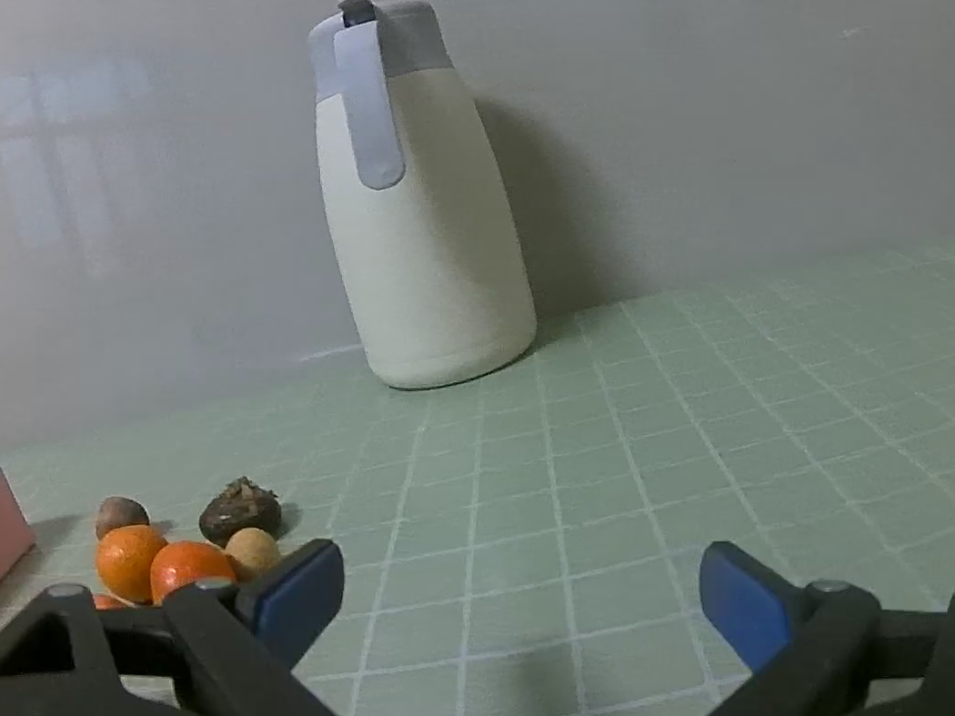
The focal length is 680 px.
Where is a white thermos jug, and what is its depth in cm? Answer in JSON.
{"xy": [416, 205], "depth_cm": 40.8}
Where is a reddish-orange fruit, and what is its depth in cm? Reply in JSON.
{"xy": [184, 561], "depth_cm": 23.4}
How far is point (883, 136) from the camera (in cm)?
51.1
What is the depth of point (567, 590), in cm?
22.9
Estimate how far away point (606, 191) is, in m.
0.536
